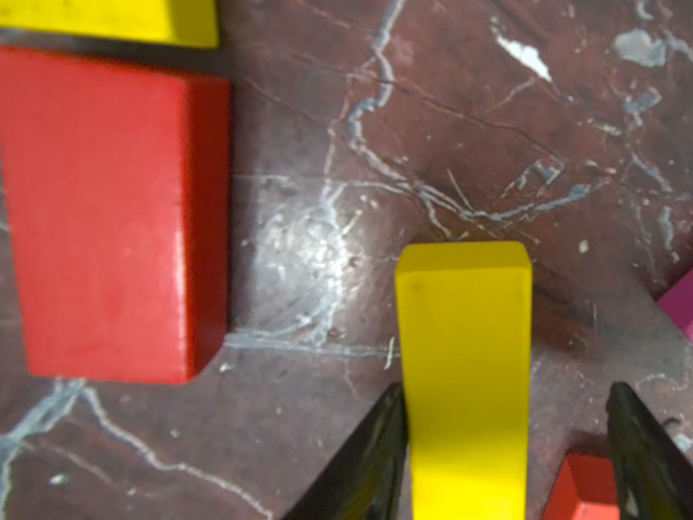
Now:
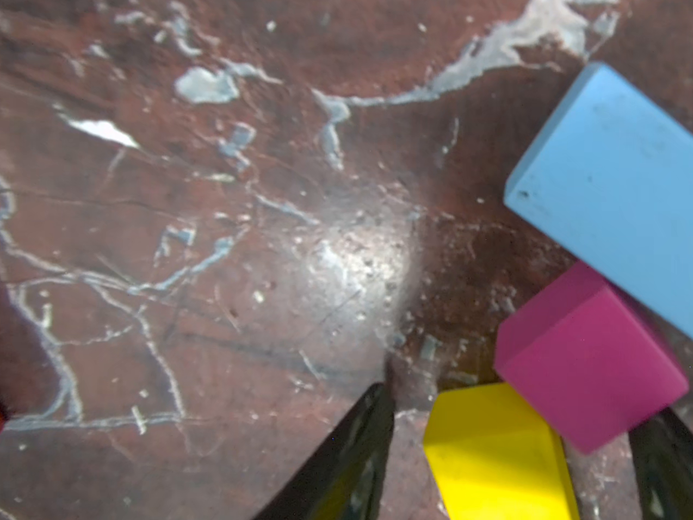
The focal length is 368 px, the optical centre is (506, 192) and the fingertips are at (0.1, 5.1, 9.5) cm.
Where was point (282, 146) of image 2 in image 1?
[675, 118]
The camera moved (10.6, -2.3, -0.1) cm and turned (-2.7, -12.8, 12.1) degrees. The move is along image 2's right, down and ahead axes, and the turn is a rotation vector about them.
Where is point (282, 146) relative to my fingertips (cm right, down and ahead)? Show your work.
Same point in image 1: (675, 118)
Lens distortion: small
With the camera's turn undone = (675, 118) rotated by (2.7, 12.8, -12.1) degrees = (765, 39)
Disparity in x = 765 − 282 = 483 px
Pixels from centre = 765 − 506 = 259 px
Depth = (focal length × move right − pixels from centre × move ahead) / disparity = (368 × 10.6 − 259 × (-0.1)) / 483 = (3900.8 − (-25.9)) / 483 = 3926.7 / 483 = 8.1 cm
Right of the camera = (x − centre x) × depth / focal length = (282 − 506) × 8.1 / 368 = -4.9 cm
Down from the camera = (y − centre y) × depth / focal length = (146 − 192) × 8.1 / 368 = -1.0 cm
From the fingertips = (right, down, depth) − fingertips = (-4.9, -1.0, 8.1) − (0.1, 5.1, 9.5) = (-5.0, -6.1, -1.4) cm
Between the fingers? no
